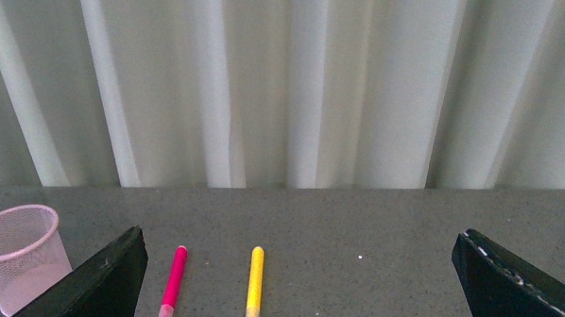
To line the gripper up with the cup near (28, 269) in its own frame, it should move 248 mm left and 222 mm down.
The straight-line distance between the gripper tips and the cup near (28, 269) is 386 mm.
